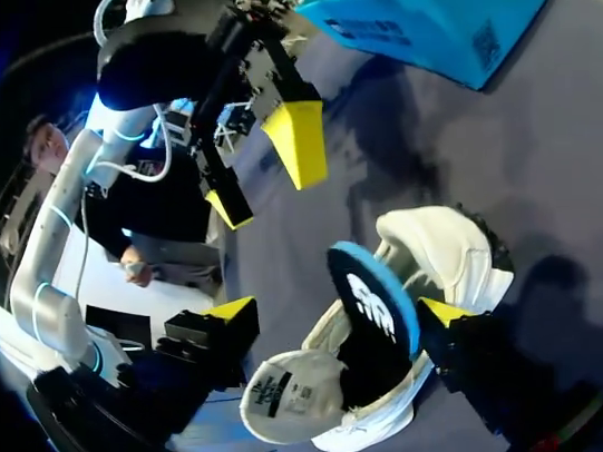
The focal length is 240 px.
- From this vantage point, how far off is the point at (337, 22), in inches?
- Approximately 10.5 in
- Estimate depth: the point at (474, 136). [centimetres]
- Approximately 17.0 cm
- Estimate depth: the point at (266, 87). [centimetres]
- Approximately 9.1 cm
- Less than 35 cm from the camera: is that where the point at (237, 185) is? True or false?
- True
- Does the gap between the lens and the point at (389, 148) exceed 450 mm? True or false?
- False
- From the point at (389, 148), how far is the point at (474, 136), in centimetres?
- Approximately 10.6 cm
